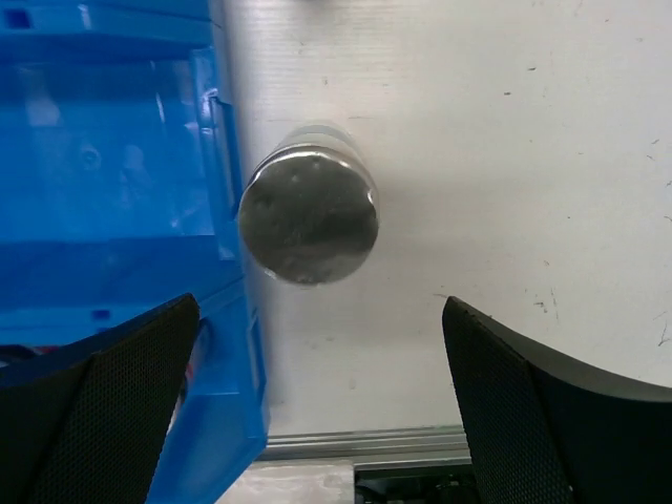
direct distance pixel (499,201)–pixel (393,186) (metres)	0.082
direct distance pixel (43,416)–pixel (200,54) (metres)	0.205
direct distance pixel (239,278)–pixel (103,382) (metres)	0.181
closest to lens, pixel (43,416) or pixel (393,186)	pixel (43,416)
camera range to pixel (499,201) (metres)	0.311
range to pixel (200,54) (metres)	0.221
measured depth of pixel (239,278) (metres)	0.269
